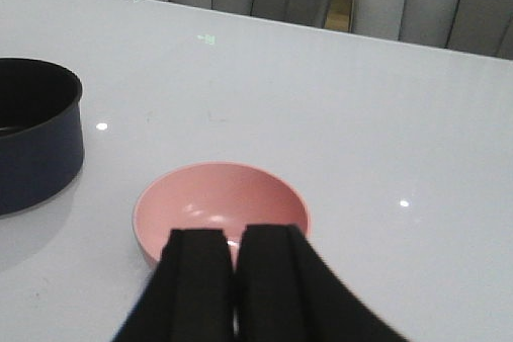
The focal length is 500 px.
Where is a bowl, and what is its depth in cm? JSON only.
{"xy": [229, 196], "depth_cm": 44.1}
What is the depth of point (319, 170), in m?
0.531
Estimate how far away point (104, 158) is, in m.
0.534
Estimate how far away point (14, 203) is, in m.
0.446
